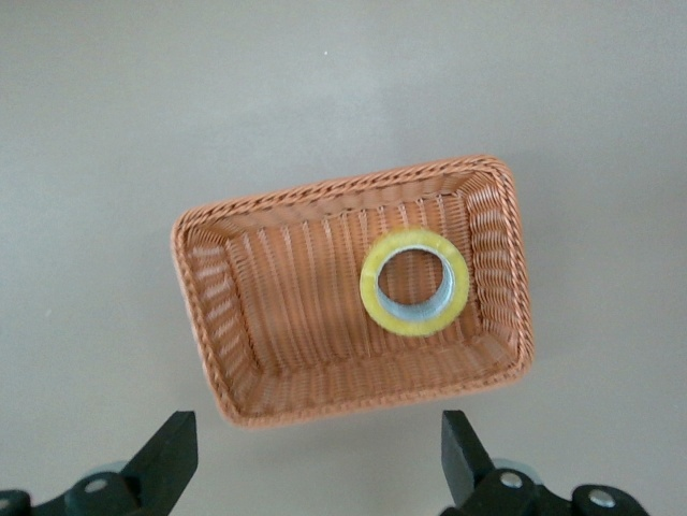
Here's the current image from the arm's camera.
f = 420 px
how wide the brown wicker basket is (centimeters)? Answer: 24.1
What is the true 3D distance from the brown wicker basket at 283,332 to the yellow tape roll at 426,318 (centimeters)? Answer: 16.7
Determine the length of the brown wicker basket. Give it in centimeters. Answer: 33.9
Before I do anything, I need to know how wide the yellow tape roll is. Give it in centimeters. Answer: 11.1
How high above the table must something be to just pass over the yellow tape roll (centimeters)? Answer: 5.5
